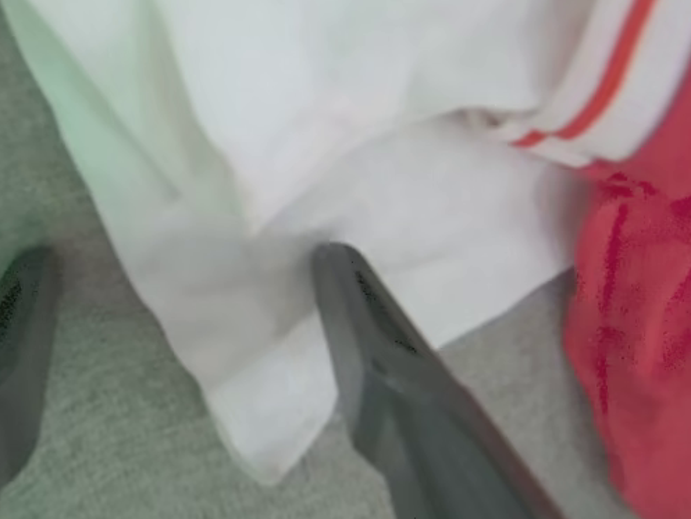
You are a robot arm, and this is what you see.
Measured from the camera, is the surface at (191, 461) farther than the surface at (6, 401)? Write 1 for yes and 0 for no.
1
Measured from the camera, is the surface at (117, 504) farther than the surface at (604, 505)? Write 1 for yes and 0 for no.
0
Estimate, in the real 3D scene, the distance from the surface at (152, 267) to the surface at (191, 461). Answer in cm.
About 3.6 centimetres.
